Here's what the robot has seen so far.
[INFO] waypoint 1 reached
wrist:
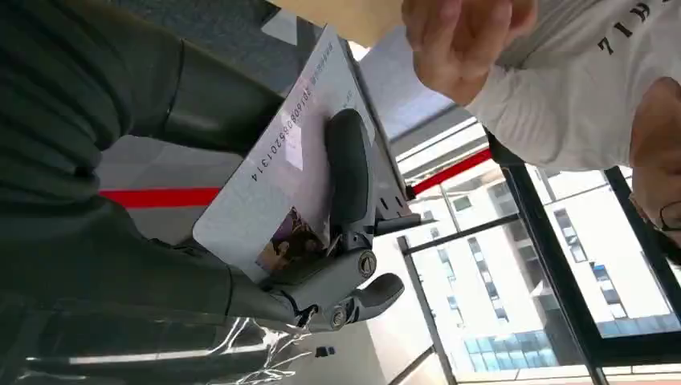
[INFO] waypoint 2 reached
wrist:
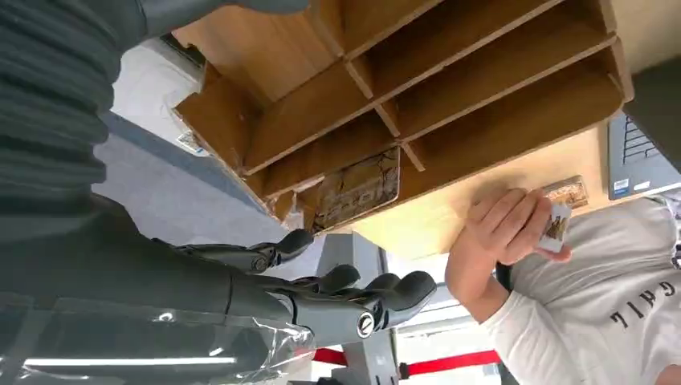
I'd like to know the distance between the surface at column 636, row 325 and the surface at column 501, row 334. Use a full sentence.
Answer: The estimated distance from the surface at column 501, row 334 to the surface at column 636, row 325 is 10.6 in.
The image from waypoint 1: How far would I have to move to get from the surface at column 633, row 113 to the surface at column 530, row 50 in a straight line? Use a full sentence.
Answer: As the crow flies, the surface at column 633, row 113 to the surface at column 530, row 50 is 8.5 in.
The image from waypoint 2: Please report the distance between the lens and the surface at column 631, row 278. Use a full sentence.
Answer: The camera depth at the surface at column 631, row 278 is 28.0 in.
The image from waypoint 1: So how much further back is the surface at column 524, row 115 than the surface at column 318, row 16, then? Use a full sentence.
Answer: Seen from the camera, the surface at column 524, row 115 lies further off than the surface at column 318, row 16 by about 5.5 in.
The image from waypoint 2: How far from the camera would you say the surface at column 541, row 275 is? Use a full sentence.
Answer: Measured from the camera, the surface at column 541, row 275 is 30.5 in away.
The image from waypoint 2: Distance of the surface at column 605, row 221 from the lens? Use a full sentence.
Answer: The surface at column 605, row 221 lies at roughly 29.2 in from the camera.
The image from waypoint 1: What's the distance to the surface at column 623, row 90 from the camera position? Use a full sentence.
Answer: The surface at column 623, row 90 is at a depth of 24.5 in.
